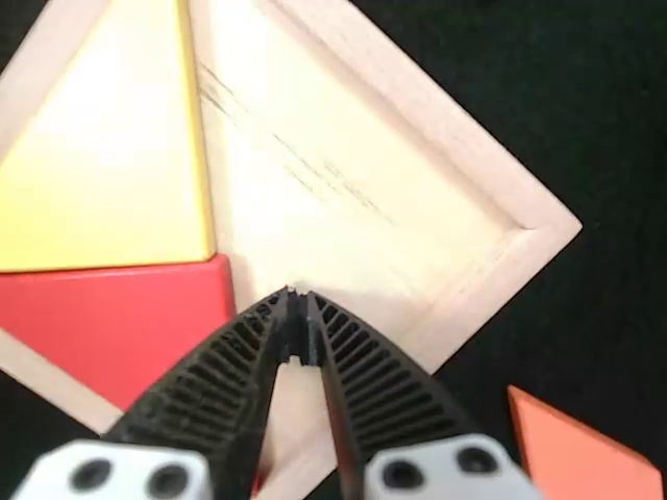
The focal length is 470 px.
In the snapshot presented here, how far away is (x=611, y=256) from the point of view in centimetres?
12.3

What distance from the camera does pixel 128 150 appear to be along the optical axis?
0.110 m

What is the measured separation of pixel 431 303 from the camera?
0.124 metres

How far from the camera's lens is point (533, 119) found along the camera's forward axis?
4.48 inches

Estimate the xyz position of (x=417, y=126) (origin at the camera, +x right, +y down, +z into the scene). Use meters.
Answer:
(0.021, -0.027, 0.109)

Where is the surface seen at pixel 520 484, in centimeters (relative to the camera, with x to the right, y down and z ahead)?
(2.9, 3.6, 7.1)

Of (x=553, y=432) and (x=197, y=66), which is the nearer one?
(x=197, y=66)

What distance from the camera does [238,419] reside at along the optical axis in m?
0.086

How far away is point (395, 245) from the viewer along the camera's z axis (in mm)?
120

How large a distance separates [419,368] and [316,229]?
4.2cm

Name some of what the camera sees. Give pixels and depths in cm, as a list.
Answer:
- seated yellow triangle (104, 167): 11.1 cm
- tray (448, 135): 10.9 cm

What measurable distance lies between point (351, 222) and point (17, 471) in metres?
0.119

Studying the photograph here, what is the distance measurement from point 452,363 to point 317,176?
0.207 feet

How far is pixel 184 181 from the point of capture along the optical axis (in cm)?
11.1

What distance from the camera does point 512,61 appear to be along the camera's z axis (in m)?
0.110

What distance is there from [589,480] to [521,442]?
2.2 cm

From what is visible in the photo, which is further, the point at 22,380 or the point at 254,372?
the point at 22,380
